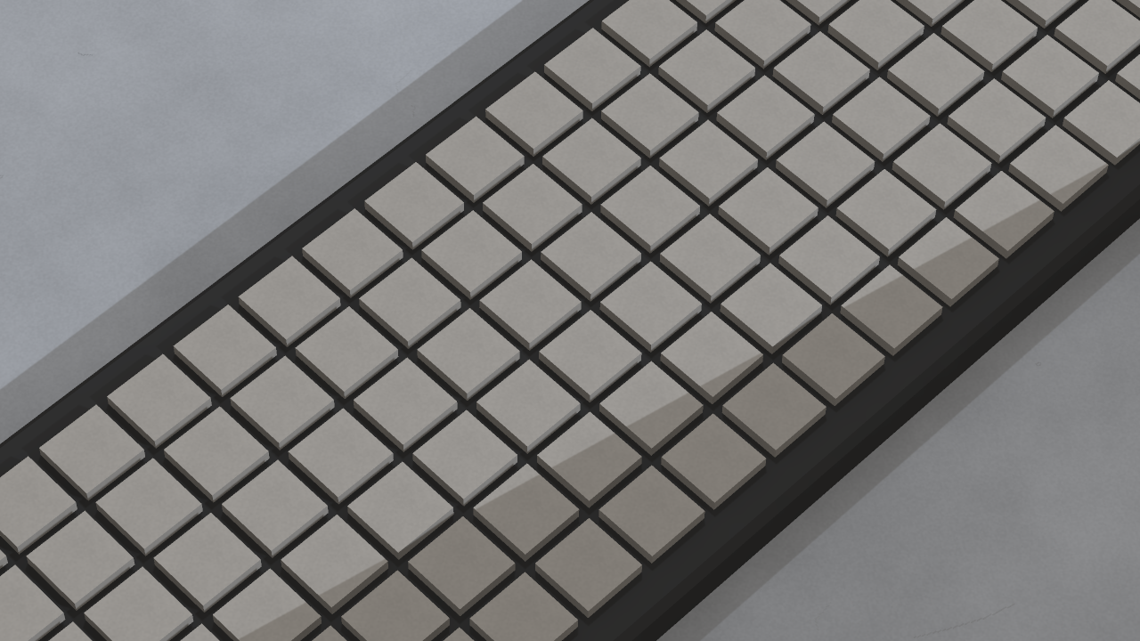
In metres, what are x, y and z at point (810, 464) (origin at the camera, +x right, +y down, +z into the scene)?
(0.052, 0.031, 0.707)

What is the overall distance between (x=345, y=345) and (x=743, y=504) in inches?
3.74

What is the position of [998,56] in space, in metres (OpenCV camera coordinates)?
(0.101, -0.062, 0.767)

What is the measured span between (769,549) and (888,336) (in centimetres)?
5.5

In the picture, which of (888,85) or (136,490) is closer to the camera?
(136,490)

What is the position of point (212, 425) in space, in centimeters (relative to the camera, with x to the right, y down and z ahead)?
(-7.8, 2.3, 70.8)

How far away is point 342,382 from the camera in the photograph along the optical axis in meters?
0.714

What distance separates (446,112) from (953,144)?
11.8cm

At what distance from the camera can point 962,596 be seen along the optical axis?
706mm

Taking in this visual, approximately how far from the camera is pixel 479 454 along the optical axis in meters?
0.704

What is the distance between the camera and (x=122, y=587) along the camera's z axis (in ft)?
2.247

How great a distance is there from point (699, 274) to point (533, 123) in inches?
2.23

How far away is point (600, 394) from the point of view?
71.7 cm

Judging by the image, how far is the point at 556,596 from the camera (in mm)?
688

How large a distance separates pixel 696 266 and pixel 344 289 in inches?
3.11

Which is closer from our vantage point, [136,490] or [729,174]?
[136,490]

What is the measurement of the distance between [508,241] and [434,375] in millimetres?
38

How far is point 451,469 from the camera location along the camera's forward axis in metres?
0.702

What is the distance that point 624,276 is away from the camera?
2.410 ft

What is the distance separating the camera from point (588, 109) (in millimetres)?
761

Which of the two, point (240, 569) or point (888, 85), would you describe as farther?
point (888, 85)
